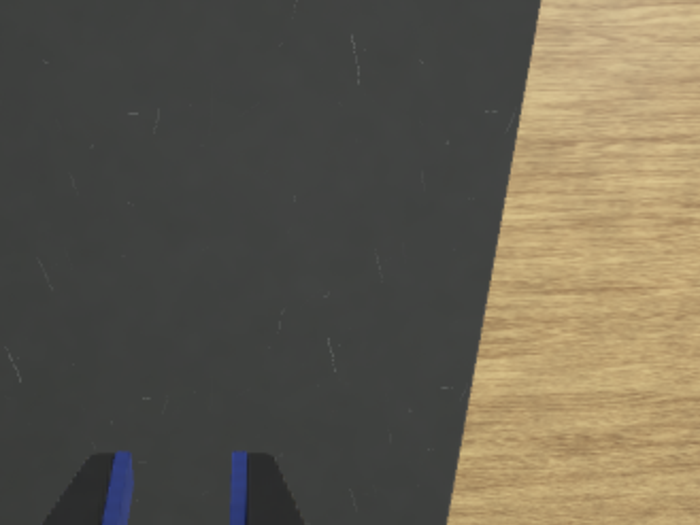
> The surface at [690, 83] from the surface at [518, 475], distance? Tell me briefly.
About 0.828 meters.
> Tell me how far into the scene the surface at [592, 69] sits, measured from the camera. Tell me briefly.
Roughly 1.285 meters from the viewpoint.
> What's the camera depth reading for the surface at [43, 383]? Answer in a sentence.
That's 0.485 meters.
